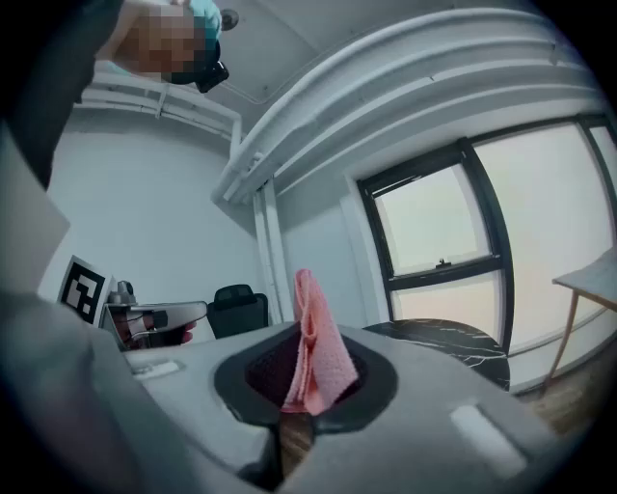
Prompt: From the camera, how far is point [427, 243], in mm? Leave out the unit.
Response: 906

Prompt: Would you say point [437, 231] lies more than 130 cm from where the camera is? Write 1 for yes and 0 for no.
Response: 0

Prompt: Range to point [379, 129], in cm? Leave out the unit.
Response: 75.8

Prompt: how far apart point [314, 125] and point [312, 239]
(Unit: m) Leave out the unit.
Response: 0.785

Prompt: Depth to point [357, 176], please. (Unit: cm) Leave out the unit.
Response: 104.3

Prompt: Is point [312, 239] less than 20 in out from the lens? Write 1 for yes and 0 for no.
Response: 0

